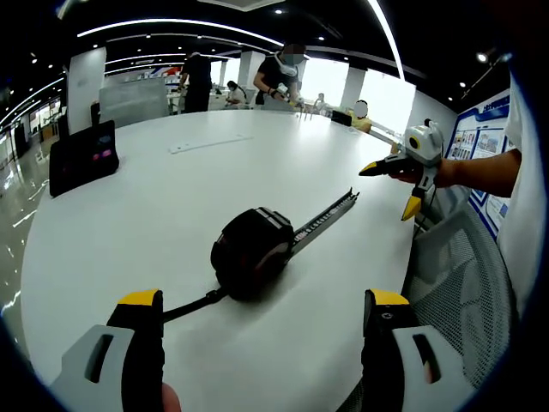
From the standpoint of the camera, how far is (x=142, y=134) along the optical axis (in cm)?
56.4

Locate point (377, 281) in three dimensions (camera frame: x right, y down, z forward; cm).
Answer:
(16.1, 10.8, 22.2)

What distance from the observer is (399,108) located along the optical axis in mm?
3415

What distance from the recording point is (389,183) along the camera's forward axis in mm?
557

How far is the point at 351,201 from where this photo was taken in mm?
364

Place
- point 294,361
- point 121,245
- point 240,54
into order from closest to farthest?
point 294,361
point 121,245
point 240,54

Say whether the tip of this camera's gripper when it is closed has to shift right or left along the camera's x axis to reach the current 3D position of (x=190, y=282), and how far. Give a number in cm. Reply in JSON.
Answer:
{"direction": "left", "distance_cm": 9.5}

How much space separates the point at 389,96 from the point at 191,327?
5.67 m

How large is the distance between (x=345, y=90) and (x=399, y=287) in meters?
5.84

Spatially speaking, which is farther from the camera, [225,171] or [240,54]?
[240,54]

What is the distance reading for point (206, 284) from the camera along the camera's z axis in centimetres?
18.4

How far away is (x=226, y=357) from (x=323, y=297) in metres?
0.13

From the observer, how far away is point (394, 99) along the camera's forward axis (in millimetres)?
3406

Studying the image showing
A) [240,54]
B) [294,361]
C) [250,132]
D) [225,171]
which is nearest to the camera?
[294,361]

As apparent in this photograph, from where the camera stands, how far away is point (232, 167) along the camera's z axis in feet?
1.37

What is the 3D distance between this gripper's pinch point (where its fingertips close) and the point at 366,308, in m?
0.06

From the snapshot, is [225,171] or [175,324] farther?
[225,171]

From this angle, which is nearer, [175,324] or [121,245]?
[175,324]

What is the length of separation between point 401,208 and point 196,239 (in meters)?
0.51

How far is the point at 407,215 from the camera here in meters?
0.24

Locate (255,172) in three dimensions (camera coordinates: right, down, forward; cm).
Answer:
(-3.5, -8.5, 41.6)

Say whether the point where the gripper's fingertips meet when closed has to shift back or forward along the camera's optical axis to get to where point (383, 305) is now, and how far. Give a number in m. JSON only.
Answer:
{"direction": "back", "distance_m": 0.039}

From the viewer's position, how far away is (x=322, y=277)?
0.22 m

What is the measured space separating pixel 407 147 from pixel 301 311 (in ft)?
1.15

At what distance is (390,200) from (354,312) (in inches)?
15.17

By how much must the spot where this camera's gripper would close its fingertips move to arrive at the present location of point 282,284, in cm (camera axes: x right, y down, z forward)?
(1.1, 3.2, 8.7)

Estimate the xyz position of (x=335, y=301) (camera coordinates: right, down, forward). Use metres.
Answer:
(0.080, 0.114, 0.192)
